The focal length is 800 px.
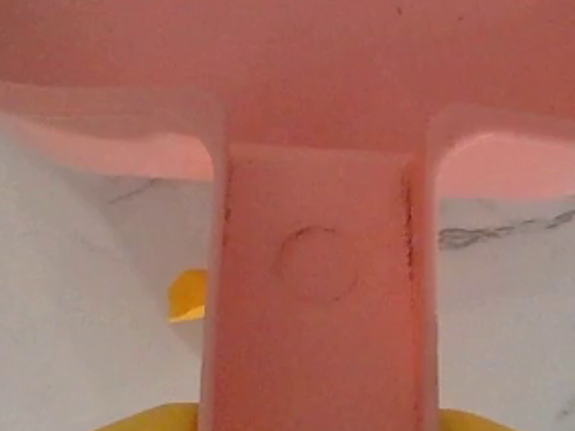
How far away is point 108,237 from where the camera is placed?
154 millimetres

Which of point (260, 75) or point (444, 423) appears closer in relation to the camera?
point (444, 423)

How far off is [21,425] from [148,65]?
7.6cm

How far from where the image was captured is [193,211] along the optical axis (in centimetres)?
15.4

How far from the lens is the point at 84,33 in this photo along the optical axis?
0.421 feet

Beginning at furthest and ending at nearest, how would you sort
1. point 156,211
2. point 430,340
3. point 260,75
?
point 156,211, point 260,75, point 430,340

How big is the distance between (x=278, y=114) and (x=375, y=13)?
23mm

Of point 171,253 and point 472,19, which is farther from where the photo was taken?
point 171,253

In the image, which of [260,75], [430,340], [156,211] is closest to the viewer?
[430,340]

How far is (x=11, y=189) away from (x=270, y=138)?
0.187 ft

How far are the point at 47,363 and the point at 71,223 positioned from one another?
28 mm

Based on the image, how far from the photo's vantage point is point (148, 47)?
129 mm

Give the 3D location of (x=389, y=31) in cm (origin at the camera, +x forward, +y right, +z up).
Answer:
(13.0, 1.7, 3.0)

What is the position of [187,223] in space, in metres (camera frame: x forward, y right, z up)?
(0.154, -0.019, -0.002)

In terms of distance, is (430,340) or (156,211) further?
(156,211)

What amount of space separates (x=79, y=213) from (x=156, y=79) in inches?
1.49

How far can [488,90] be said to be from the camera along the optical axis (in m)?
0.129

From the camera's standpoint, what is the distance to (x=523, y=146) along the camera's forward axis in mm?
93

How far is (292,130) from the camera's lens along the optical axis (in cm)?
12.8

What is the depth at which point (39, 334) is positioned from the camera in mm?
155

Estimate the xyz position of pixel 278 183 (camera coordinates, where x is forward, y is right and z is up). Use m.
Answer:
(0.091, -0.001, 0.004)

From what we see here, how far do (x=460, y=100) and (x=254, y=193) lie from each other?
0.052 meters

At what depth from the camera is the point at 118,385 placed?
0.155 metres
